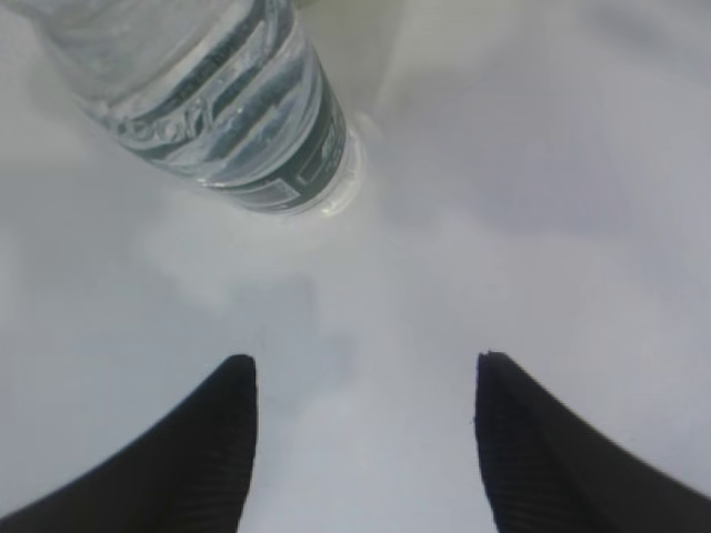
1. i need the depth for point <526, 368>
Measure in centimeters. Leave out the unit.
22.8
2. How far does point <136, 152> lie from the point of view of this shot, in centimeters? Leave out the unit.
13.8
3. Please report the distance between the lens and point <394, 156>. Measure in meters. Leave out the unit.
0.242
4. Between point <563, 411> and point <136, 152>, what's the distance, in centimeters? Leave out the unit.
11.4
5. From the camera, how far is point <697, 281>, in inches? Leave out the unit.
8.8
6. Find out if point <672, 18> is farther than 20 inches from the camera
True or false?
false
